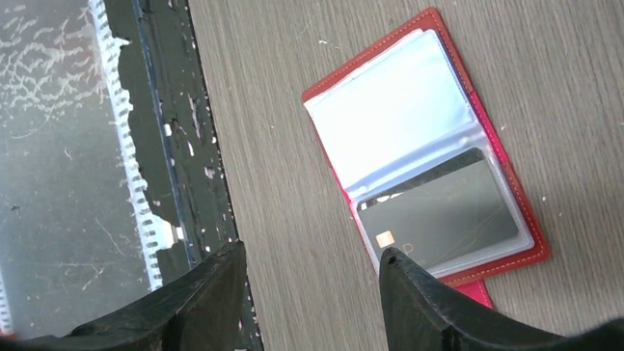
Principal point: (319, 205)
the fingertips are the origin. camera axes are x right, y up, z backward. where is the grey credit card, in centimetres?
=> [7.5, 1.1, -9.6]
